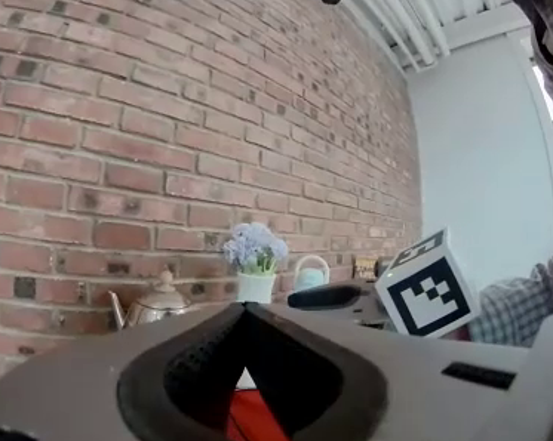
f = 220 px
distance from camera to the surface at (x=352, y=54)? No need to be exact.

102 centimetres

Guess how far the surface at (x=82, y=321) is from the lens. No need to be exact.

31 centimetres

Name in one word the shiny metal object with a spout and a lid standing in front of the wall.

Teapot

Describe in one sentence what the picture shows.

A gripper reaches toward a red object in front of a brick wall, with a silver teapot, pale blue flowers in a white vase, and a white cube bearing a black-and-white marker beside a plaid-sleeved arm.

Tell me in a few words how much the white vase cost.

Can't tell from the photo.

